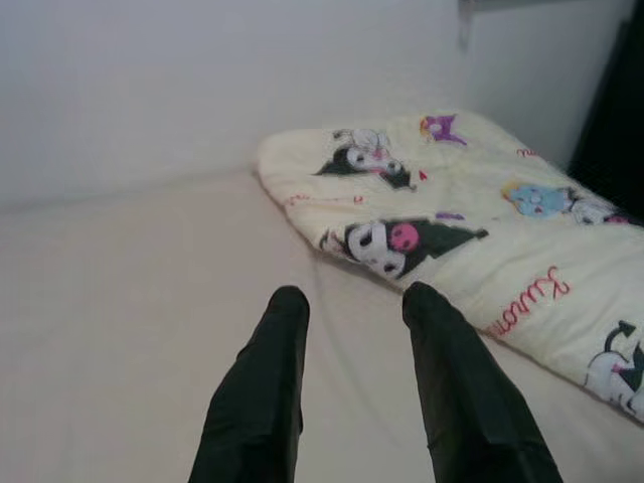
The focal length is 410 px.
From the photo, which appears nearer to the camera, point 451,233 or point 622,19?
point 451,233

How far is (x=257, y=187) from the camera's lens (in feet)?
2.95

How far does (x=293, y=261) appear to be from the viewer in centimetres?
70.6

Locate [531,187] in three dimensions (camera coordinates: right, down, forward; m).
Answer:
(0.413, -0.107, 0.812)

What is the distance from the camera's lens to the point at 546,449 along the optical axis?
0.06 metres

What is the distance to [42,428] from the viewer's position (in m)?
0.49

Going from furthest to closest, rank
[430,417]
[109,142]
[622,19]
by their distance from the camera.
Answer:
[622,19] → [109,142] → [430,417]

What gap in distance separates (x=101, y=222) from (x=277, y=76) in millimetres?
474

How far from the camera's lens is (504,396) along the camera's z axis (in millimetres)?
67

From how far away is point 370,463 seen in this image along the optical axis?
0.45 meters

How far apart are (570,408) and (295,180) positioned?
1.919 feet

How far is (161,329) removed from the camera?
0.60 m

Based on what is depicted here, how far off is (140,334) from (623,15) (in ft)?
4.54

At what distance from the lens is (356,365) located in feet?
1.78

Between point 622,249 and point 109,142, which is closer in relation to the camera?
point 622,249

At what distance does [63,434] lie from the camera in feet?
1.58

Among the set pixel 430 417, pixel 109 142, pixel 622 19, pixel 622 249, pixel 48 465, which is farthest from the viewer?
pixel 622 19

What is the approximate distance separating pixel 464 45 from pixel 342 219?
59.6 centimetres

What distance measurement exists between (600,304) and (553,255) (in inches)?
3.35

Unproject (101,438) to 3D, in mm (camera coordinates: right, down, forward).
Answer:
(-260, 229, 477)

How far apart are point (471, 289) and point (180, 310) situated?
1.410 ft

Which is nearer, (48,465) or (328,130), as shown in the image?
(48,465)

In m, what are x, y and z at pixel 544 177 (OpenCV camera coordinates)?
(0.461, -0.134, 0.853)
